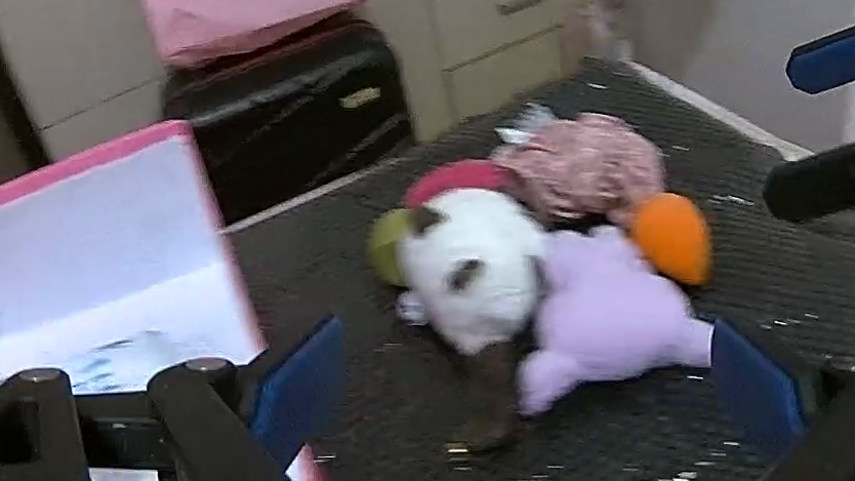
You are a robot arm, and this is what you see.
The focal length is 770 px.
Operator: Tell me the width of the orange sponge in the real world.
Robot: Best guess: 0.038 metres.
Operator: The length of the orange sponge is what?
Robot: I'd put the orange sponge at 0.056 metres.
